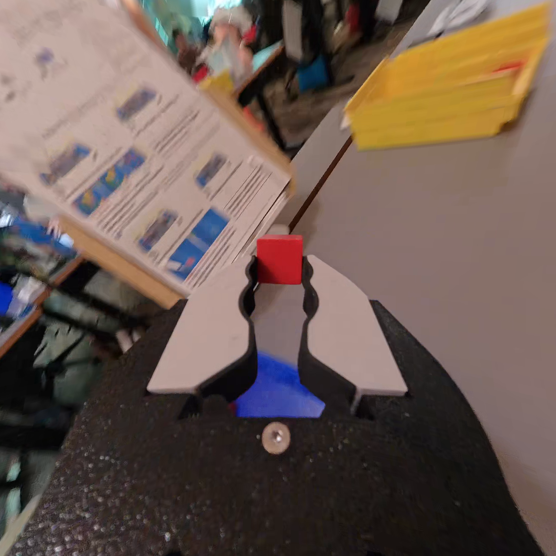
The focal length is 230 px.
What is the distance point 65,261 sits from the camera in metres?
1.232

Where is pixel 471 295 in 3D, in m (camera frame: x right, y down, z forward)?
(0.244, 0.023, 0.295)

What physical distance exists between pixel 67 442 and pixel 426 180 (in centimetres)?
54.5

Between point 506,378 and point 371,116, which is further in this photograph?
point 371,116

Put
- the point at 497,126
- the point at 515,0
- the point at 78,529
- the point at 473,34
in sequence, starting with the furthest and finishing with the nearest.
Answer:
1. the point at 515,0
2. the point at 473,34
3. the point at 497,126
4. the point at 78,529

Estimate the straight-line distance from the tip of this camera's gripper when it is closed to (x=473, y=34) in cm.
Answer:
69.0

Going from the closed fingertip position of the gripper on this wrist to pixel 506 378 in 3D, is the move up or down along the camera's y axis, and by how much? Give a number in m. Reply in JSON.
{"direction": "down", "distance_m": 0.113}

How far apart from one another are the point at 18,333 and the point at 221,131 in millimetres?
1458

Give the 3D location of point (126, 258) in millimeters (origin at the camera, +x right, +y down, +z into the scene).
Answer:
(-211, -28, 324)

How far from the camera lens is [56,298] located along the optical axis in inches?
122.06

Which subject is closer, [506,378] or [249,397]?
[506,378]

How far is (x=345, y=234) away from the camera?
0.452 metres

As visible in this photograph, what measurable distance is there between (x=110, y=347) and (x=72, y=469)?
1996 millimetres

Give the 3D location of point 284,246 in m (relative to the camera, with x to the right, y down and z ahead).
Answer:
(0.003, -0.017, 0.125)

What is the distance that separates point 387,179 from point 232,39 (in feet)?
7.498

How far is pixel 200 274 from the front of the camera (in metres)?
0.361

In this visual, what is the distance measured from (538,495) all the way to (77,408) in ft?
7.242

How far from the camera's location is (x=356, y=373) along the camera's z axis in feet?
0.216

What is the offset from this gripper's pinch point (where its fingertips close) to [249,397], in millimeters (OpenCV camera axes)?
(-43, 191, 209)

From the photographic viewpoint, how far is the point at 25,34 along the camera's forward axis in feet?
0.983

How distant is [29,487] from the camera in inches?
58.87

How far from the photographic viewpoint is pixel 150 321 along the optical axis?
1900 mm

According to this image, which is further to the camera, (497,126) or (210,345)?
(497,126)

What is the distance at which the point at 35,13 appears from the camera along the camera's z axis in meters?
0.307

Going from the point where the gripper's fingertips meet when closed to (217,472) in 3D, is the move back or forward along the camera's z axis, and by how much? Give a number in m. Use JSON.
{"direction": "back", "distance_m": 0.099}

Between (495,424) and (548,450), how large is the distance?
0.034 meters

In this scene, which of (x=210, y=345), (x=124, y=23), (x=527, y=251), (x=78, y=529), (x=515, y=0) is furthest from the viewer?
(x=515, y=0)
